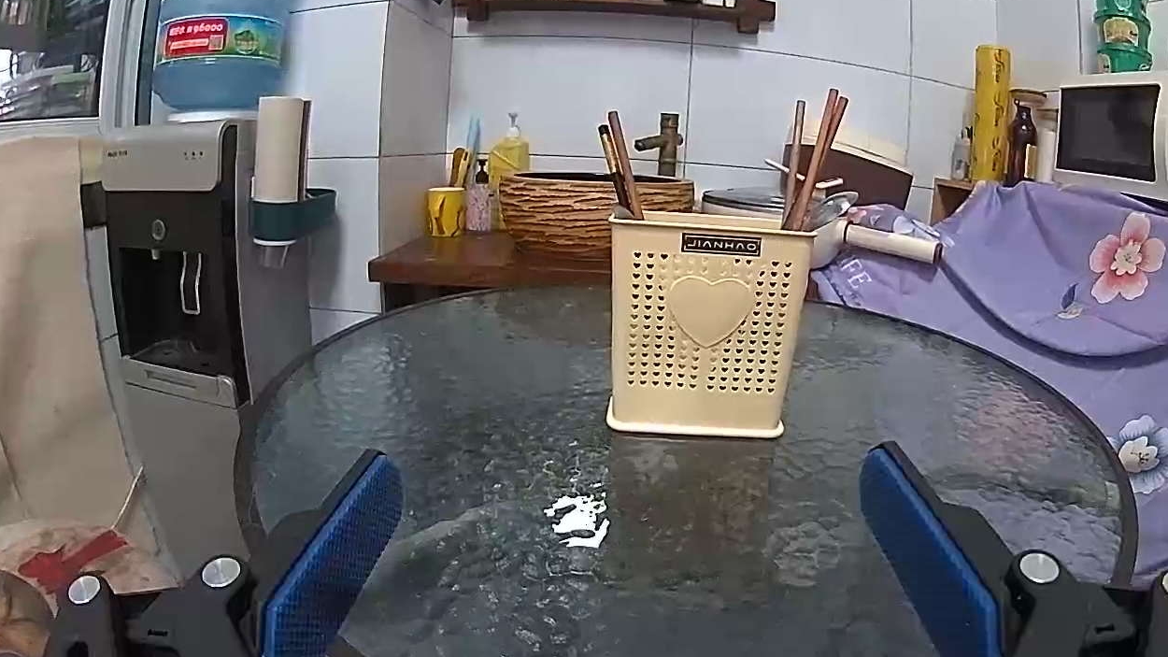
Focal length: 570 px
Give me the range from the camera to the cream perforated utensil holder. -> I'd say 15.2 in.
I need the width of the cream perforated utensil holder. -> 5.1 in wide.
What is the distance between the camera and the woven basket at pixel column 552, row 211? -> Depth: 38.7 in.
What's the 3D distance the cream perforated utensil holder at pixel column 708, row 292 to the woven basket at pixel column 552, row 211? -> Best guess: 25.2 in.
